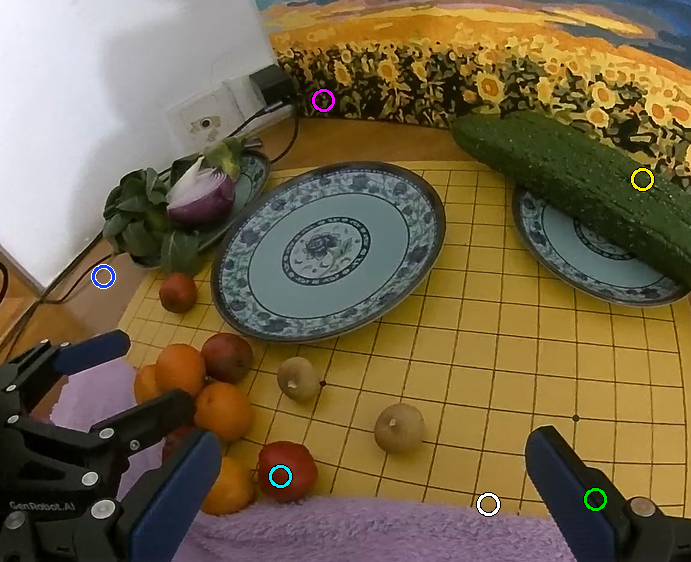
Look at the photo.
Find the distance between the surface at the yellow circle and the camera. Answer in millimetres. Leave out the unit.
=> 173
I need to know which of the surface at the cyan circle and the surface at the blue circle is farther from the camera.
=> surface at the blue circle
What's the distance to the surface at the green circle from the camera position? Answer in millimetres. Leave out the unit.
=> 57
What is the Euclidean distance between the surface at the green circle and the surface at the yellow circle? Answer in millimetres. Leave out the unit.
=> 212
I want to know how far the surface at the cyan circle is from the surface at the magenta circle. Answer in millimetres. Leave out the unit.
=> 422
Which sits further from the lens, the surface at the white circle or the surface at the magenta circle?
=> surface at the magenta circle
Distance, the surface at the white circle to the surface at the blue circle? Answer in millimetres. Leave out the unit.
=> 467
